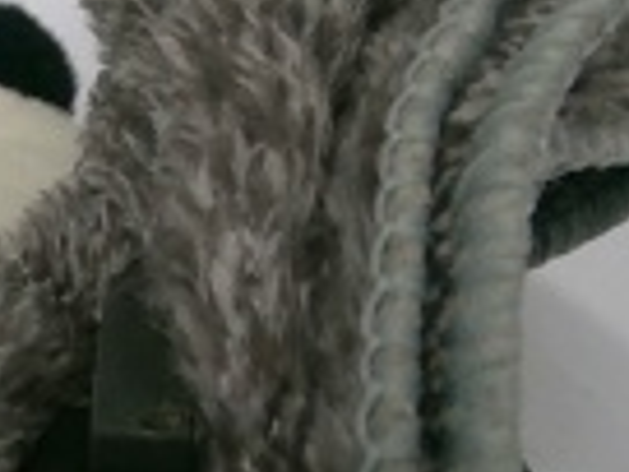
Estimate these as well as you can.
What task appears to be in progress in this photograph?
Possibly handling or folding a fabric item.
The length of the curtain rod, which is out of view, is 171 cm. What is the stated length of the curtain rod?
171 cm
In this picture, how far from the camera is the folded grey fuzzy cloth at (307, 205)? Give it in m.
approx. 0.081 m
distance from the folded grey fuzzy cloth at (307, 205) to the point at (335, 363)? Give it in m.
approx. 0.013 m
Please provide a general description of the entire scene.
A fuzzy, grey-brown fabric item with stitched, pale grey-green edges fills most of this blurry close-up view. A dark, block-like object is visible at the lower left, and a rounded cream and black object appears at the upper left. A plain, pale surface is visible at the lower right.
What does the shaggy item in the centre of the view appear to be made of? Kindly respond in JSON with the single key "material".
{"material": "fuzzy fabric"}
